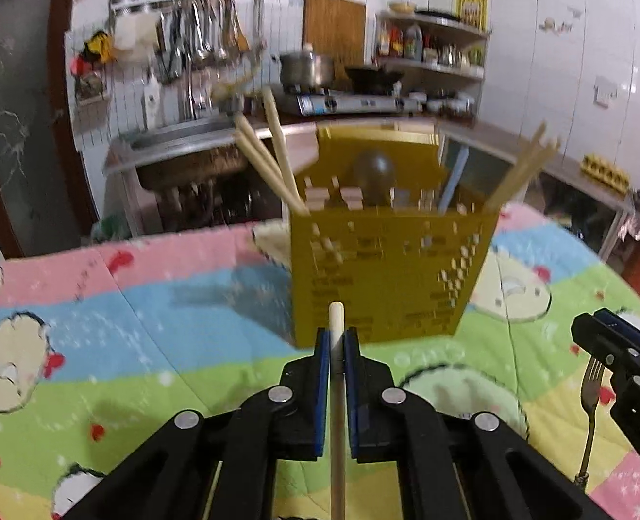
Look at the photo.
Q1. From this vantage point, how far off is pixel (322, 306)?
A1. Around 8.9 inches

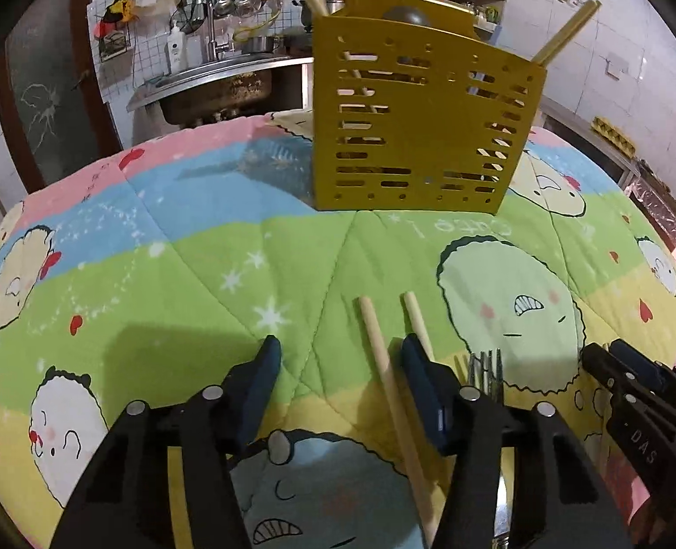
Q2. From this vantage point, how far off is pixel (336, 273)?
A2. Around 5.9 inches

